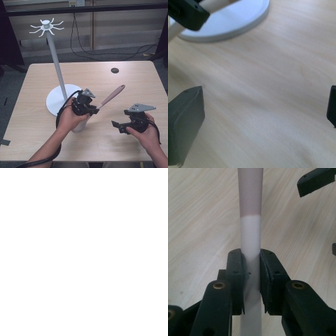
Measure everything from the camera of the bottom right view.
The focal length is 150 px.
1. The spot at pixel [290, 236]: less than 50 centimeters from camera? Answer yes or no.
Yes.
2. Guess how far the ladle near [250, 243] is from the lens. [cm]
That's 9.4 centimeters.
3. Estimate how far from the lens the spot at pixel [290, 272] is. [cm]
I'd say 21.2 centimeters.
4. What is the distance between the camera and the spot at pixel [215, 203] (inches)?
That's 9.4 inches.
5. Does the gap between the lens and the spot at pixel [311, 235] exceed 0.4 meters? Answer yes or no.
No.
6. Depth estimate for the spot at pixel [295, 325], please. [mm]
Estimated at 70 millimeters.
